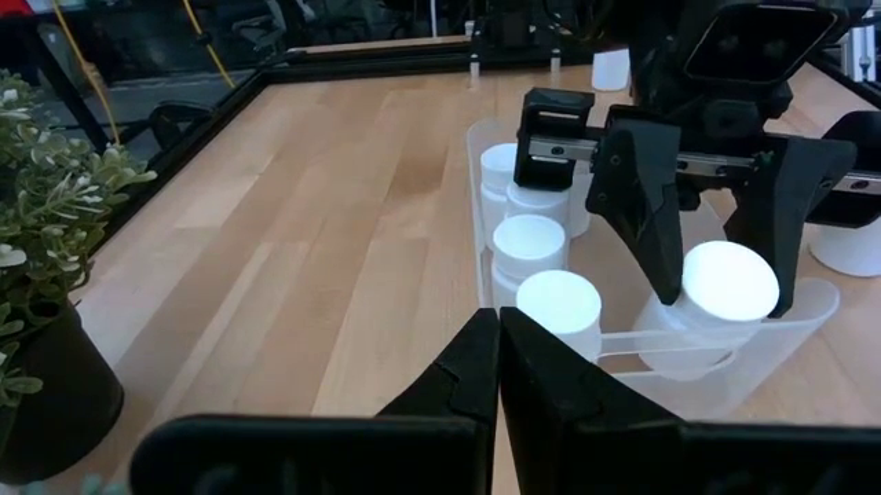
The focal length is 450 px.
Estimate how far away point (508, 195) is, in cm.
25.1
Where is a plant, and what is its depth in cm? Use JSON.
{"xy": [62, 180], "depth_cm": 16.8}
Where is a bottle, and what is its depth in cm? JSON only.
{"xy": [558, 296], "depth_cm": 19.5}
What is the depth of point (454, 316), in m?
0.287
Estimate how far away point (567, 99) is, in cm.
21.3
